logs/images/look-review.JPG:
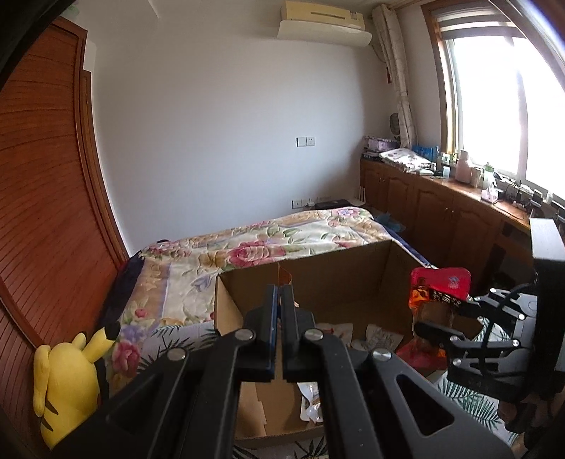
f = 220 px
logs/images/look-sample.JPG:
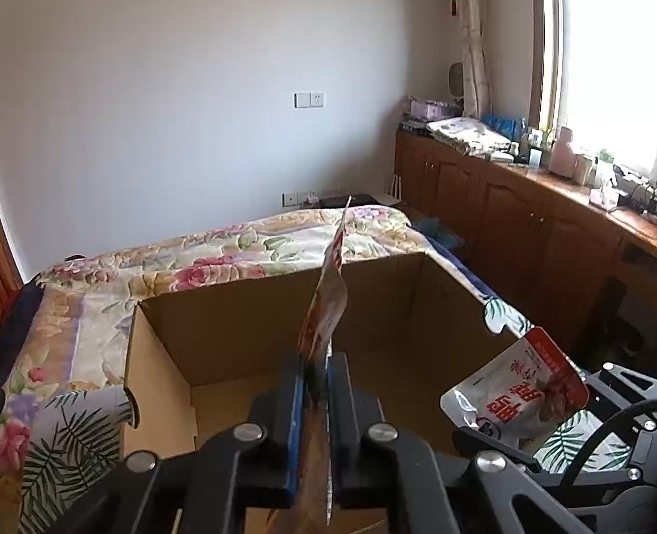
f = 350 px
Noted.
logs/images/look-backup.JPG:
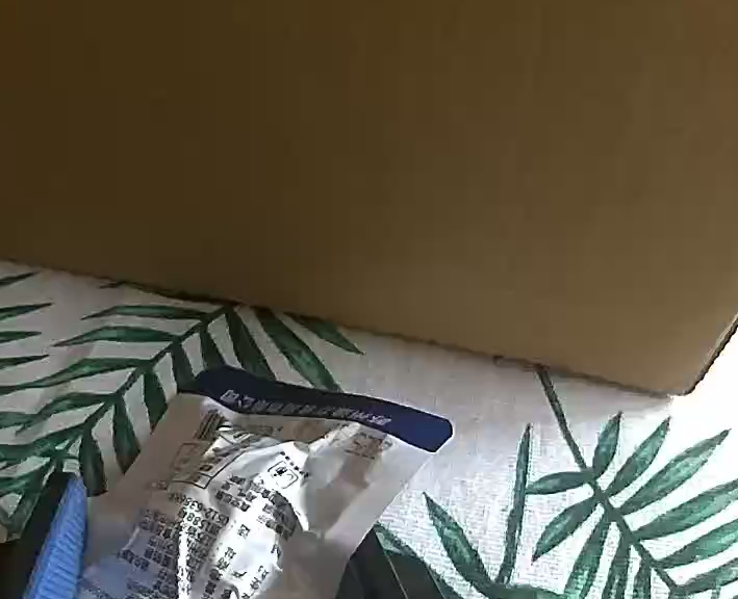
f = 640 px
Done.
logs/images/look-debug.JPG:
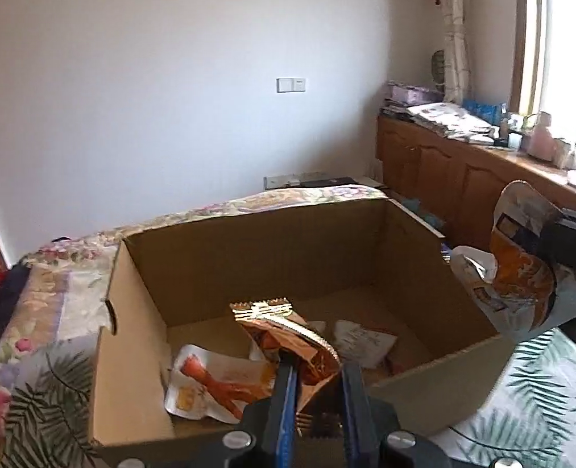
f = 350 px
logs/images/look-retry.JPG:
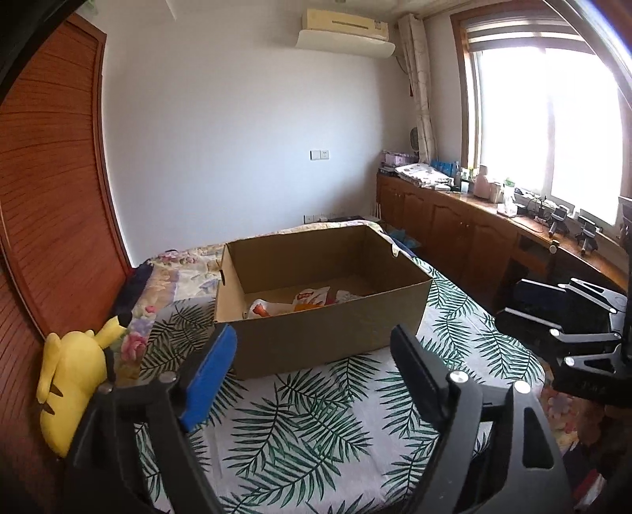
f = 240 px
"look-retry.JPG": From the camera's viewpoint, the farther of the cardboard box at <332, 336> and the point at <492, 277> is the point at <492, 277>.
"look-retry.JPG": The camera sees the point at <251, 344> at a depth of 0.29 metres.
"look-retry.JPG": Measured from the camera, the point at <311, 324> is 0.29 metres away.
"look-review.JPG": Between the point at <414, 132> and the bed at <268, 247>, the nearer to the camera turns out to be the bed at <268, 247>.
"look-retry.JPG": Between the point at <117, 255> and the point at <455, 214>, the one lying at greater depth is the point at <455, 214>.
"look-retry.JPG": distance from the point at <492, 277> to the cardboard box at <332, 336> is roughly 1.36 metres
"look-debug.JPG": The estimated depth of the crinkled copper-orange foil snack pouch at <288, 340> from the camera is 0.12 metres.
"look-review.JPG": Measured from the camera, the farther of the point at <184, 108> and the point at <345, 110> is the point at <345, 110>.
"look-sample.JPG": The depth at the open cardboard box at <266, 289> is 0.32 metres.
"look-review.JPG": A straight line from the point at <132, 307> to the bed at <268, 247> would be 0.68 metres long.
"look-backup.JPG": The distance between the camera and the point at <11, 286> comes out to 0.16 metres.
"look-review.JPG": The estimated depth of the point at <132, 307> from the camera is 0.62 metres.
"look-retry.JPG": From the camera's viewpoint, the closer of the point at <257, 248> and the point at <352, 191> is the point at <257, 248>.
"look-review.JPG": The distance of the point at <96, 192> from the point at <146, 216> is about 1.09 metres.
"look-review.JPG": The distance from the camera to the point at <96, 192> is 0.77 metres.
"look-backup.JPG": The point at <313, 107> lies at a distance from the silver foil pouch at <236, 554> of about 0.08 metres.
